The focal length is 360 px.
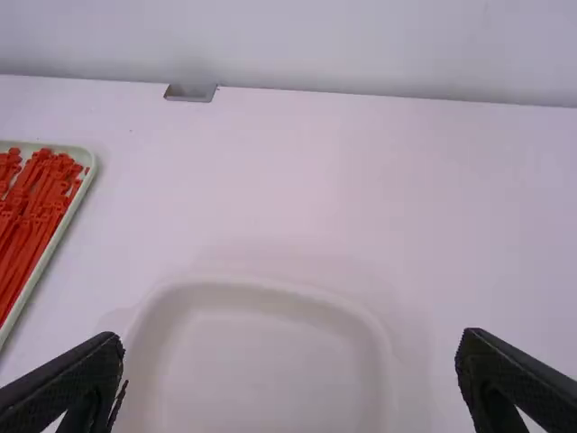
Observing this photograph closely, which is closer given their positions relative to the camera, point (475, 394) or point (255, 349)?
point (475, 394)

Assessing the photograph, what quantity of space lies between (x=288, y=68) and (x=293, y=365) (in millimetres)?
347

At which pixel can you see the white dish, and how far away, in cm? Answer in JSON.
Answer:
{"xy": [262, 362], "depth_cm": 27.3}

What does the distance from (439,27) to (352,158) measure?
166 millimetres

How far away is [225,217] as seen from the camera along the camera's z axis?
348 mm

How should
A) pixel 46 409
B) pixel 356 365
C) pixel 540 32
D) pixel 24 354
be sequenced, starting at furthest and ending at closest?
pixel 540 32, pixel 24 354, pixel 356 365, pixel 46 409

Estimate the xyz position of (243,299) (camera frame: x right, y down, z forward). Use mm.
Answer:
(-37, 64, 286)

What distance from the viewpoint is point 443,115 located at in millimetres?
409

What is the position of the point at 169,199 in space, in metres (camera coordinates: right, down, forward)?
(-0.124, -0.021, 0.364)

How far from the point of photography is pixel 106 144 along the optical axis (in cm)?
41.0

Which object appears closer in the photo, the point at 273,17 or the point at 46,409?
the point at 46,409

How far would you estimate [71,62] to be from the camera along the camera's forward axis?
0.49m

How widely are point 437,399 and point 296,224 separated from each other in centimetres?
18.3

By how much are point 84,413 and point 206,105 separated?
0.41 m

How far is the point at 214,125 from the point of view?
41.6 cm

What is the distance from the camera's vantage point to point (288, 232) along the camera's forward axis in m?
0.34

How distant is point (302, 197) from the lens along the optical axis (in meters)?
0.36

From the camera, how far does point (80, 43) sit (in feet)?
1.50
